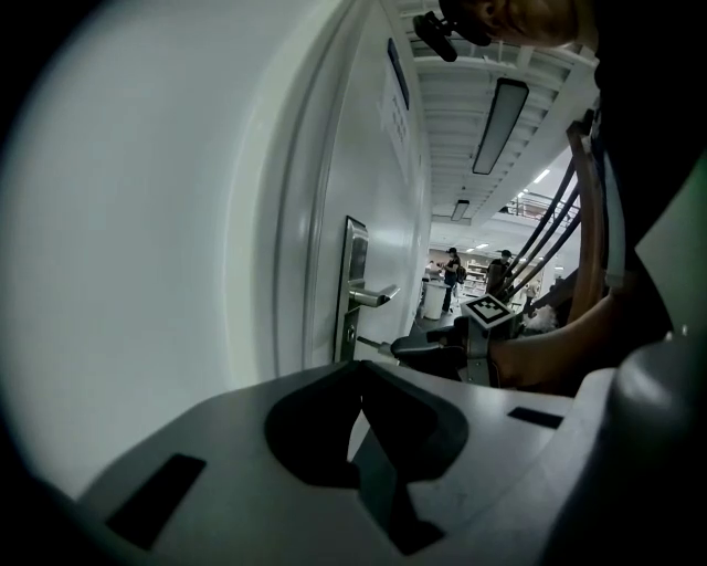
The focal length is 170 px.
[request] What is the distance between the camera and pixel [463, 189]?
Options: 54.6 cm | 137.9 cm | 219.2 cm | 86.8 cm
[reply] 219.2 cm
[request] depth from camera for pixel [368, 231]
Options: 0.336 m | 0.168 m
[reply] 0.336 m
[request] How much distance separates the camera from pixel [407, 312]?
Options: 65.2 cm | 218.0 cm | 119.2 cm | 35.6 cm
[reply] 119.2 cm
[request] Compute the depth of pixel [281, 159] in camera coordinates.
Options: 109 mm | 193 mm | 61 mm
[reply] 109 mm
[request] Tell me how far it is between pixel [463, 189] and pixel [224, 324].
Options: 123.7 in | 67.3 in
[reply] 123.7 in
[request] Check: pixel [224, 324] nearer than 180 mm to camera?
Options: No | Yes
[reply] Yes
